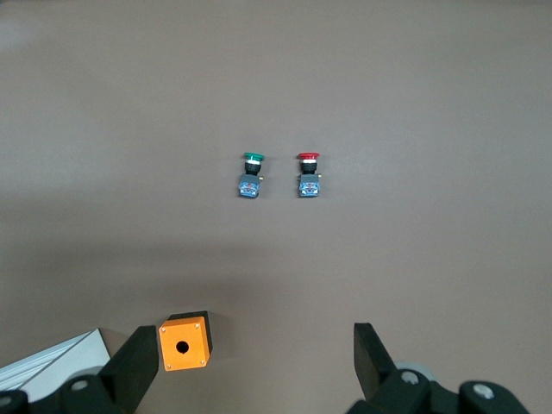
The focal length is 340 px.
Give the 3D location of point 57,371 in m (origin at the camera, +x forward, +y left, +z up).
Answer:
(0.504, 0.336, -0.249)

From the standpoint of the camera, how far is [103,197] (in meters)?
0.625

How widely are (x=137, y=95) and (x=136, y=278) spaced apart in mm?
343

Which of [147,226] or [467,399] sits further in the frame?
[147,226]

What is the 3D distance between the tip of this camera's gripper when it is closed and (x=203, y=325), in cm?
46.3

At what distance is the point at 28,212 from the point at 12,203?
0.035 meters

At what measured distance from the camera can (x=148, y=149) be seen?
0.620 metres

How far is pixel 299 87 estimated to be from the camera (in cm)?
61.2

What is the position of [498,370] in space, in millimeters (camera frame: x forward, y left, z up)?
(637, -424, -313)

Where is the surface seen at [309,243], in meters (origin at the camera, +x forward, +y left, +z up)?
(0.627, -0.058, -0.066)

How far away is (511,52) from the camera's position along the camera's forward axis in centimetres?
60.6

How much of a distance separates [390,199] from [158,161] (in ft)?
1.439

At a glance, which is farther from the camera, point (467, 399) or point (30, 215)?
point (30, 215)

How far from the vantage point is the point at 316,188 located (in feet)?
1.959

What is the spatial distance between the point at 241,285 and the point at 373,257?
25.4cm

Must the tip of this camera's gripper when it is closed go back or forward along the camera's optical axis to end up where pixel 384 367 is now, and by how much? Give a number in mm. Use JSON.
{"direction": "back", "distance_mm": 50}

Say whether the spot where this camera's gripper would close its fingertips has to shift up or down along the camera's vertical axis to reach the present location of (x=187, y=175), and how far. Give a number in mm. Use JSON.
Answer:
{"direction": "up", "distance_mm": 121}

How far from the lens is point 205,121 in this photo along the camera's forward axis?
0.617 metres

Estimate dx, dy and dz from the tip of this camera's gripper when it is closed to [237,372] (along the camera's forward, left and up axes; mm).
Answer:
(478, 67, -257)

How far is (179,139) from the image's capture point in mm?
619

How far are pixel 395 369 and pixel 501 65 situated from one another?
0.693 metres

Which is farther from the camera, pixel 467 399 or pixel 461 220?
pixel 461 220

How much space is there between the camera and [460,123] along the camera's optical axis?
0.614 m

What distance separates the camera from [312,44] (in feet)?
1.994
